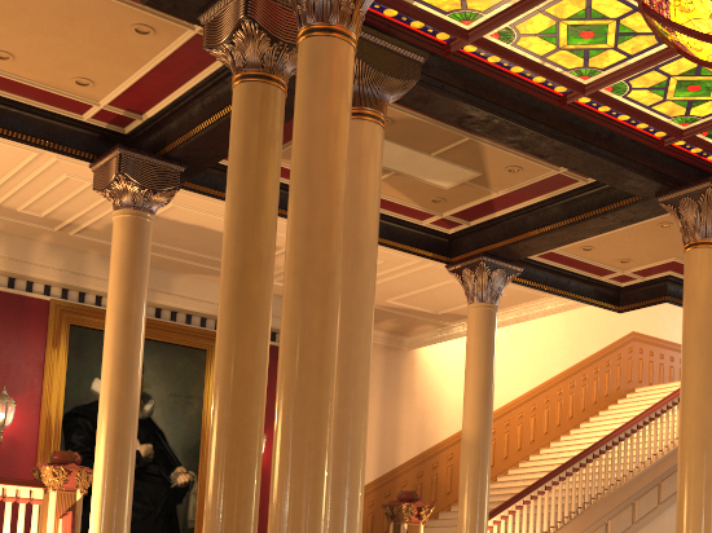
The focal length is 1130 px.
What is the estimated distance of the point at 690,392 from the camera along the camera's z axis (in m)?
10.2

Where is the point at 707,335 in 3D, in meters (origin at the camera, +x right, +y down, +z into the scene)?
(3.24, 0.61, 10.26)

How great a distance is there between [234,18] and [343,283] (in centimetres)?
184

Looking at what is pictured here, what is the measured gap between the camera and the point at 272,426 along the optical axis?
16776 millimetres

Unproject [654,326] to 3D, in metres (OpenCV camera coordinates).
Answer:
(6.02, 1.16, 22.56)

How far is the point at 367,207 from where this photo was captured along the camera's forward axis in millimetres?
8240

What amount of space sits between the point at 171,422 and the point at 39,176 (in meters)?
4.39

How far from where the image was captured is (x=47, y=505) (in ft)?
36.3

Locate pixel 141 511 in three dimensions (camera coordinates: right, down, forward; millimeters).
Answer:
(-2888, 3313, 15312)

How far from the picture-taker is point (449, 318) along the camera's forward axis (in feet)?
57.4

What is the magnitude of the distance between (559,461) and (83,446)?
8.08 m

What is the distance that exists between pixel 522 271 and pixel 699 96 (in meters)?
4.05

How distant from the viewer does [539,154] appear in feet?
33.6

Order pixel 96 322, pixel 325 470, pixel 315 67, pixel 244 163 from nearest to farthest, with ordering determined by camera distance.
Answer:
pixel 325 470 → pixel 315 67 → pixel 244 163 → pixel 96 322

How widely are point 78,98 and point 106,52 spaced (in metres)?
0.95

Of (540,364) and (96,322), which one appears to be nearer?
(96,322)

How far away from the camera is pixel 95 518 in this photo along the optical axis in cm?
1001

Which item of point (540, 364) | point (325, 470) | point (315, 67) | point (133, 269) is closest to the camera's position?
point (325, 470)

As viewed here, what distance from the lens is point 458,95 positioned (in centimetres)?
933

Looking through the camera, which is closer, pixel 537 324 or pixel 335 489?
pixel 335 489

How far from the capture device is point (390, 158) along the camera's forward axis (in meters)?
11.4

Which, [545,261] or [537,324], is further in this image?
[537,324]

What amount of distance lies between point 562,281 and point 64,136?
252 inches
